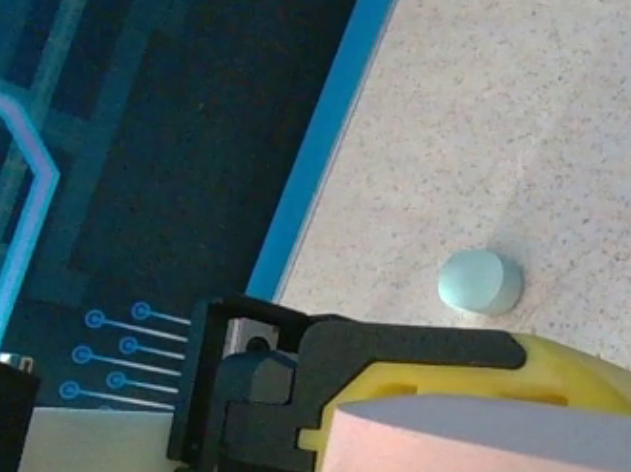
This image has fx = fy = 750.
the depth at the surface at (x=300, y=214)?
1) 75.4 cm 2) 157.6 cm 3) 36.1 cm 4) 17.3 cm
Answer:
1
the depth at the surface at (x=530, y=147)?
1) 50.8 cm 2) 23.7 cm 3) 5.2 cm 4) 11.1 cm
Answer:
1
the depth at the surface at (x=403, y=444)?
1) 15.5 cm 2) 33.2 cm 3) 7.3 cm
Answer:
3
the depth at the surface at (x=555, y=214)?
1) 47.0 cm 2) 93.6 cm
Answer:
1
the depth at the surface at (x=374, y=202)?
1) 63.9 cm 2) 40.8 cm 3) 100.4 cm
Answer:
1
